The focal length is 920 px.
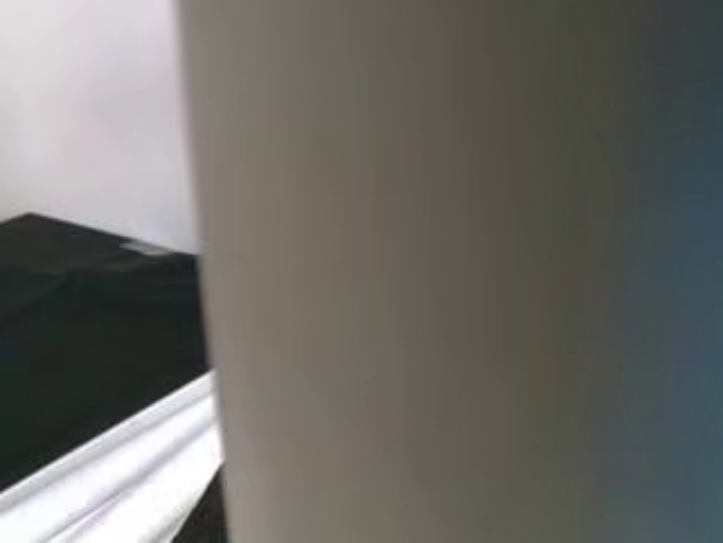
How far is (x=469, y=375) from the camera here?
0.052 m

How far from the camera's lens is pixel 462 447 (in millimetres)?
53

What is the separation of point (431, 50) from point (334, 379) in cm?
2.1

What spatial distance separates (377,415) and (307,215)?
0.013 meters

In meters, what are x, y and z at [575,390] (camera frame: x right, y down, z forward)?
(0.012, 0.007, 0.050)

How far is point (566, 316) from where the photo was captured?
1.94 inches

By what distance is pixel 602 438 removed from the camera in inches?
1.99

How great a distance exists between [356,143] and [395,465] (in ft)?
0.064

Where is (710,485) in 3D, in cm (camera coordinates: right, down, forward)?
(2.0, 1.2, 5.1)

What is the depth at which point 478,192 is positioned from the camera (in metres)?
0.049

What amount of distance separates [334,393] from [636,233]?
21mm

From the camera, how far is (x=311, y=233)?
55mm

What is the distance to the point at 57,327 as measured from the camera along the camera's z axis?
0.789 meters

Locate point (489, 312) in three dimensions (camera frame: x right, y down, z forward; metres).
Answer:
(0.007, 0.002, 0.050)

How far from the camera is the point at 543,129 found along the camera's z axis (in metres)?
0.047

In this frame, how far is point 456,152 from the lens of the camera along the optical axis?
49 millimetres
